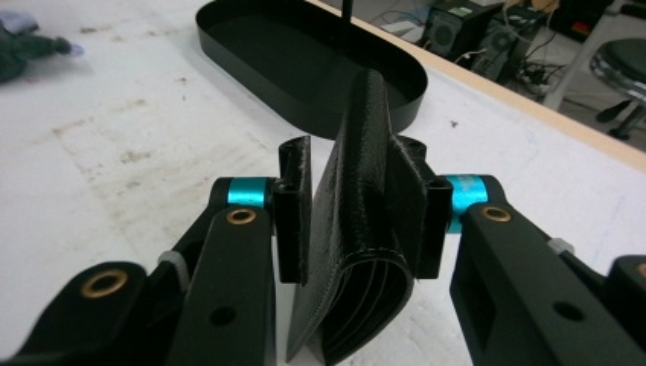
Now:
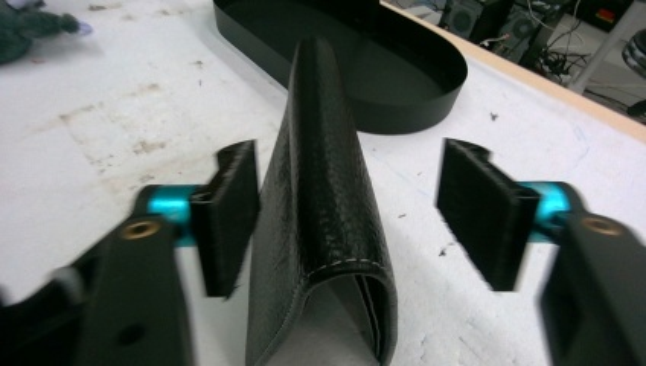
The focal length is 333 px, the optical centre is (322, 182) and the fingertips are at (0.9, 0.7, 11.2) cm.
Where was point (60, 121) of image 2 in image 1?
[53, 135]
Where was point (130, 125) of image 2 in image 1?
[118, 138]
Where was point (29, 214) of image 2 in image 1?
[25, 218]
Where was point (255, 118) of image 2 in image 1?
[234, 129]
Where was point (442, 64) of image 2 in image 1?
[408, 78]
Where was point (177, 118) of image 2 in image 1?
[162, 130]
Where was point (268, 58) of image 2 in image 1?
[247, 74]
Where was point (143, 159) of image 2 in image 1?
[130, 167]
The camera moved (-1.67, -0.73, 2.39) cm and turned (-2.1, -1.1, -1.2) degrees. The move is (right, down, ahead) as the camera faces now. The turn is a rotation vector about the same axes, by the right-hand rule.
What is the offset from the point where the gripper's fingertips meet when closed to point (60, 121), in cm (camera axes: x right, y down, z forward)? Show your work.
Same point in image 1: (53, 135)
Lens distortion: small
With the camera's turn undone = (53, 135) rotated by (2.1, 1.1, 1.2) degrees = (63, 118)
Parallax in x = 63 - 60 = 3 px, too small to triangulate
Depth ≈ 24.5 cm
Right of the camera ≈ -19.6 cm
Down from the camera ≈ -4.6 cm
From the fingertips = (right, down, depth) - fingertips = (-19.6, -4.6, 24.5) - (0.9, 0.7, 11.2) = (-20.5, -5.3, 13.3) cm
Between the fingers? no
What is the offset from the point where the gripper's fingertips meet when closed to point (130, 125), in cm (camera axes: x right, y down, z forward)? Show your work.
Same point in image 1: (118, 138)
Lens distortion: small
With the camera's turn undone = (118, 138) rotated by (2.1, 1.1, 1.2) degrees = (127, 122)
Parallax in x = 127 - 130 = -3 px, too small to triangulate
Depth ≈ 24.8 cm
Right of the camera ≈ -14.5 cm
Down from the camera ≈ -4.3 cm
From the fingertips = (right, down, depth) - fingertips = (-14.5, -4.3, 24.8) - (0.9, 0.7, 11.2) = (-15.4, -5.0, 13.6) cm
Between the fingers? no
